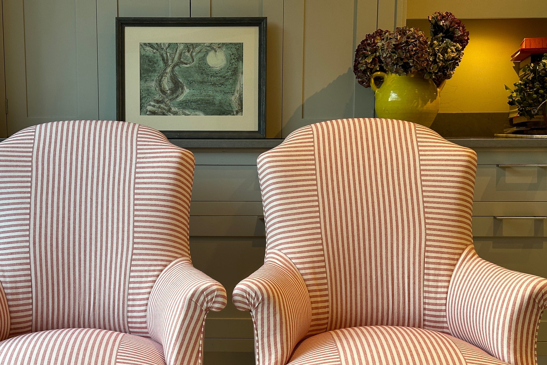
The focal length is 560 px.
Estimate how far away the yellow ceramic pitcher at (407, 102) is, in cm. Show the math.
Endpoints: (370, 81), (445, 81)
True size ≈ 27.5 cm
Apparent size = 445 − 370 = 75 px
Depth = focal length × true size ÷ apparent size = 560 × 27.5 ÷ 75 = 205.3 cm
